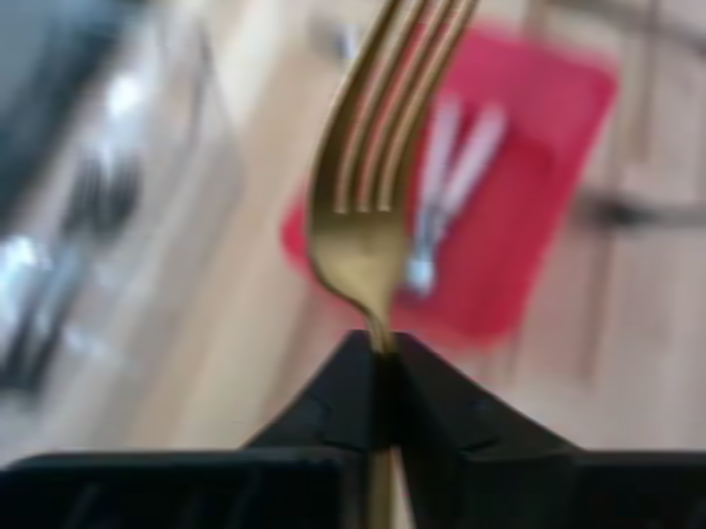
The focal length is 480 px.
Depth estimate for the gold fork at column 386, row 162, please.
Approximately 100 millimeters
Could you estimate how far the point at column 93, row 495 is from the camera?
Approximately 34 millimeters
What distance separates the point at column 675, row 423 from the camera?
Approximately 261 millimeters
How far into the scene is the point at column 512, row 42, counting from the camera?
Approximately 288 millimeters
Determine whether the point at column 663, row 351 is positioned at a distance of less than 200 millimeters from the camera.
No
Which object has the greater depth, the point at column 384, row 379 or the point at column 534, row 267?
The point at column 534, row 267
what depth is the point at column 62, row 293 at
Approximately 309 millimeters
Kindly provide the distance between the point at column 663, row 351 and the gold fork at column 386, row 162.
Approximately 253 millimeters
